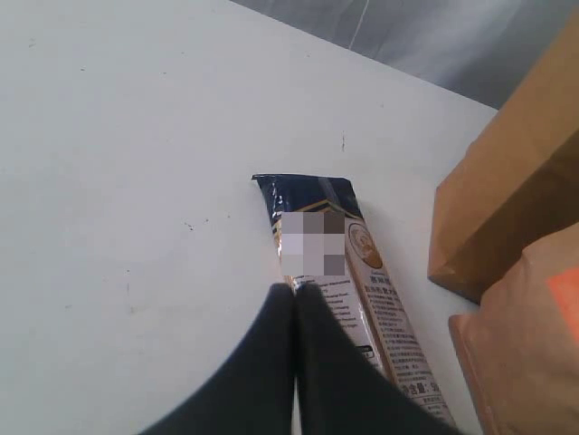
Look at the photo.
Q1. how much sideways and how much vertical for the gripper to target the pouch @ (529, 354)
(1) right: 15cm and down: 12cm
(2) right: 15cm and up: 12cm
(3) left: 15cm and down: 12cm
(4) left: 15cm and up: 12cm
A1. (1)

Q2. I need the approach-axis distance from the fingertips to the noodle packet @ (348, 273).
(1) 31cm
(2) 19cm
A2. (2)

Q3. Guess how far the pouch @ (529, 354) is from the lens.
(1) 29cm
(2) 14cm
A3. (1)

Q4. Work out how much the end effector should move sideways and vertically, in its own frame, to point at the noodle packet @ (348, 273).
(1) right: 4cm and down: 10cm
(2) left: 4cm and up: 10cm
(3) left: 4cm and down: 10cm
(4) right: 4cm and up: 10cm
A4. (1)

